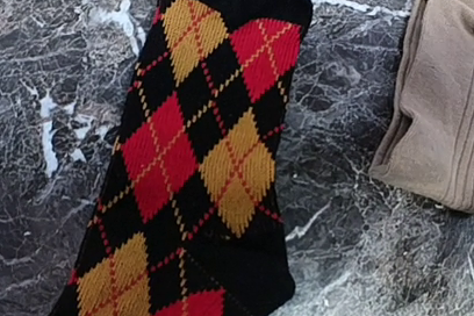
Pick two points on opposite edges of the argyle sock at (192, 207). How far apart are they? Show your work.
True size ≈ 8.4 cm
Endpoints: (106, 177), (283, 240)
Size in pixels = sqrt((283 - 106)^2 + (240 - 177)^2) = 188 px
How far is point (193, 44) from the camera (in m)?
0.189
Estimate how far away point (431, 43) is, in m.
0.214
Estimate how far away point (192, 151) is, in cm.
17.8
